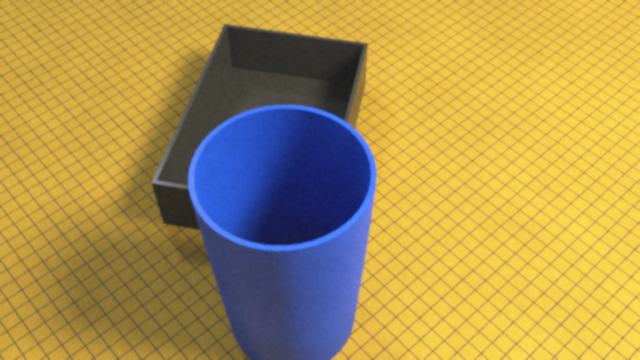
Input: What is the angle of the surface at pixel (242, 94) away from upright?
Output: 90°
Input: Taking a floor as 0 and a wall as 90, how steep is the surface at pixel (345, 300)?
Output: 87°
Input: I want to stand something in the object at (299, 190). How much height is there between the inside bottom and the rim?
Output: 144 mm
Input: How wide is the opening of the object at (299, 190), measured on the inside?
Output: 88 mm
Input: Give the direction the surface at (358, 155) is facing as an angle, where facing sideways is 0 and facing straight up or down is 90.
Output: 1°
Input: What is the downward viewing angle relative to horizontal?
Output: 51°
